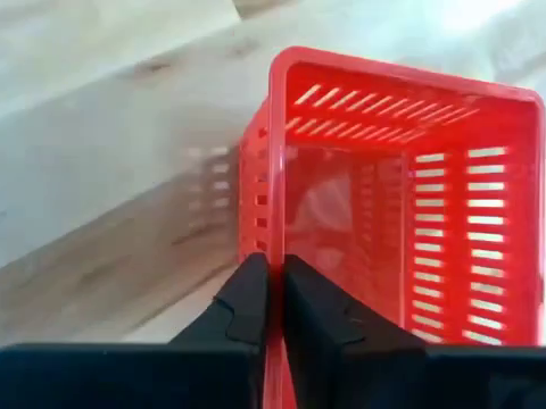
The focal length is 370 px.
In camera coordinates, the spot at pixel 218,75 has a depth of 0.15 meters.
The picture puts the spot at pixel 377,190 at a depth of 0.18 meters.
Between the spot at pixel 19,40 and the spot at pixel 319,291, the one that comes first in depth is the spot at pixel 319,291.
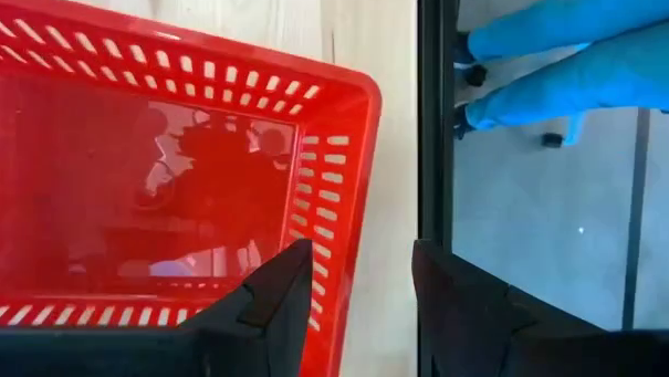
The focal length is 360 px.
In camera coordinates, the spot at pixel 452,64 has a depth of 0.20 meters.
The picture puts the spot at pixel 196,254 at a depth of 0.17 meters.
Between the spot at pixel 450,182 and the spot at pixel 98,251, the one that comes first in depth is the spot at pixel 98,251.
